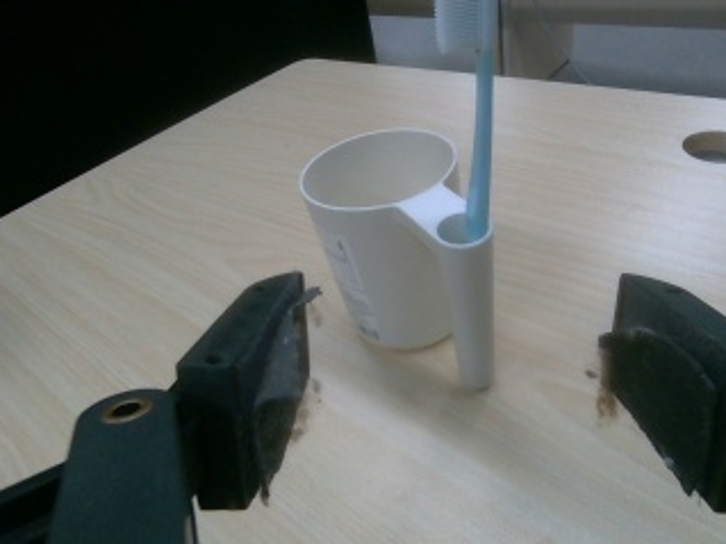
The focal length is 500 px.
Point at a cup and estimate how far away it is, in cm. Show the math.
Location: (378, 183)
Endpoints: (365, 134), (466, 388)
Span in pixels = sqrt((466 - 365)**2 + (388 - 134)**2) = 273 px
Actual span ~ 14.0 cm
Distance from the camera = focal length * actual span / span in pixels = 500 * 14.0 / 273 = 25.6 cm
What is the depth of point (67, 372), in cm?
30.4
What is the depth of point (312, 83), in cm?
60.8
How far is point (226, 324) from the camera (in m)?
0.077
